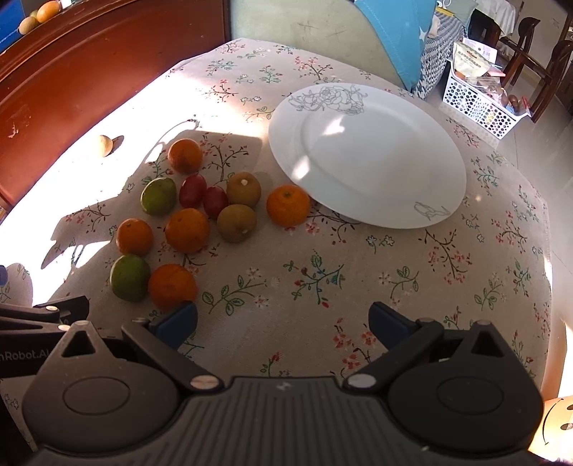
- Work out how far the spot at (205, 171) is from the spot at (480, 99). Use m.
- Straight line: 1.198 m.
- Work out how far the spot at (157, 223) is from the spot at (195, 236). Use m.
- Straight line: 0.051 m.
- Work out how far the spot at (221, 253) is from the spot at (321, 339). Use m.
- Straight line: 0.093 m.
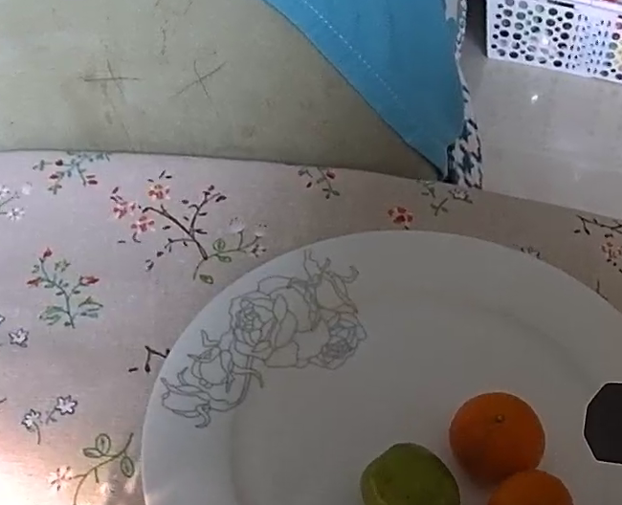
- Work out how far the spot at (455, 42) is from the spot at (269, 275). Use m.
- Straight line: 0.147 m.
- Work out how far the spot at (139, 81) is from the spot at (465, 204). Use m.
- Straight line: 0.174 m.
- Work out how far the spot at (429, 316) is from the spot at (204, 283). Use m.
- Straight line: 0.098 m.
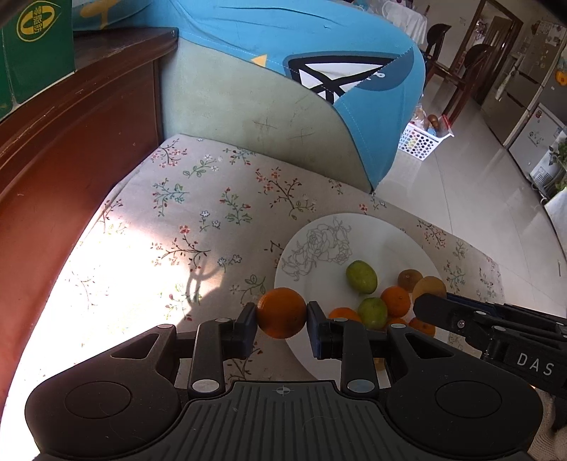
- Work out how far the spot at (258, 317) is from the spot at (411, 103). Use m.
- Straight line: 0.279 m.
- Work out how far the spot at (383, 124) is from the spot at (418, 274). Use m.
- Straight line: 0.173 m.
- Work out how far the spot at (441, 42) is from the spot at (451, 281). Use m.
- Straight line: 2.530 m.
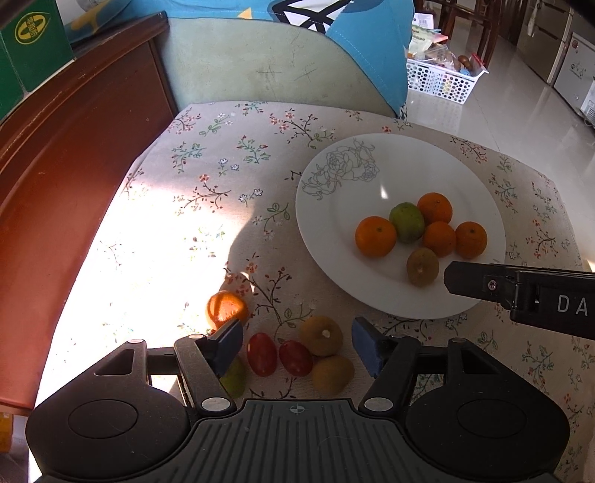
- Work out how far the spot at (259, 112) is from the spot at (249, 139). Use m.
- Straight line: 0.050 m.
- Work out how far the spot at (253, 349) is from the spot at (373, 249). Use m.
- Straight line: 0.116 m.
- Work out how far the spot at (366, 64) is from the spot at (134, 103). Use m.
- Straight line: 0.281 m.
